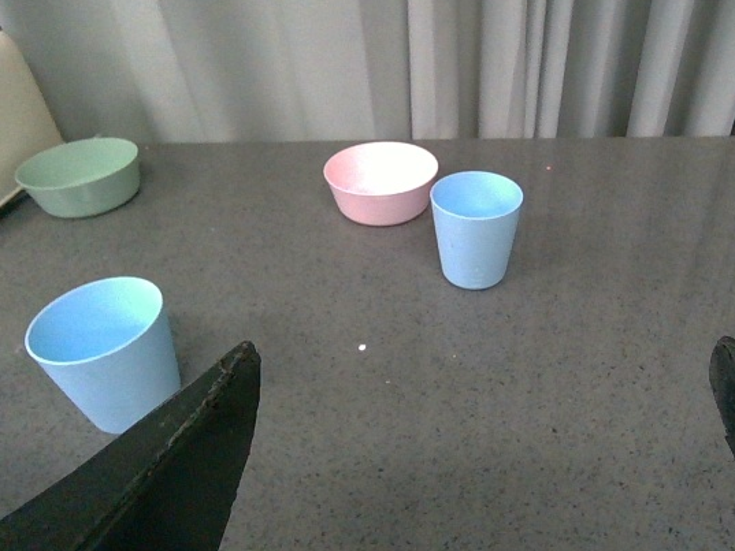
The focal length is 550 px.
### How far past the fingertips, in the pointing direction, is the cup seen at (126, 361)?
I'd say 0.16 meters.

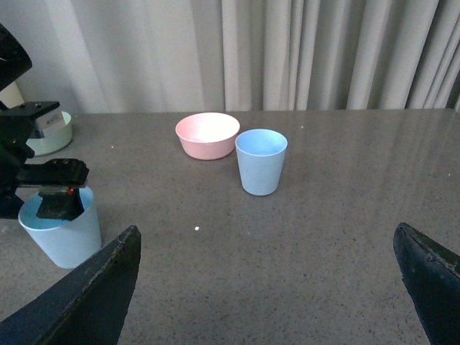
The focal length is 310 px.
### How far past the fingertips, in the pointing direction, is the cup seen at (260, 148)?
I'd say 0.37 meters.

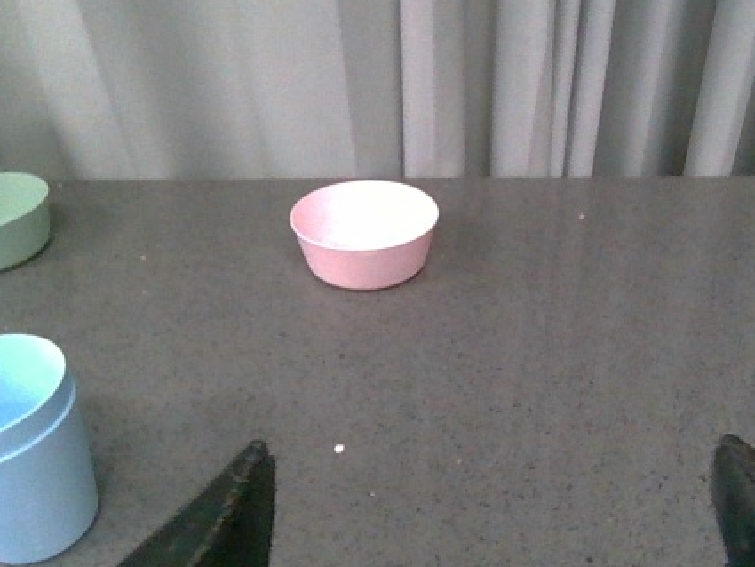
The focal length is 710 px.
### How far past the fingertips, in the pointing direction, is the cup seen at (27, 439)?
I'd say 0.16 meters.

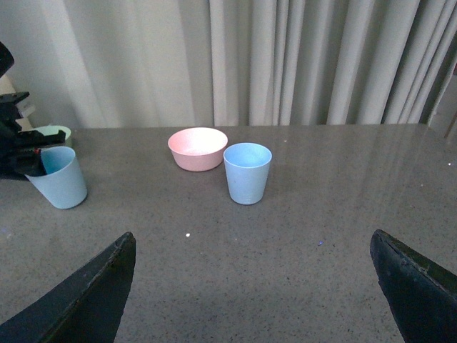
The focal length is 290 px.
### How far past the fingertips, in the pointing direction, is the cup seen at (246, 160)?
I'd say 0.37 meters.

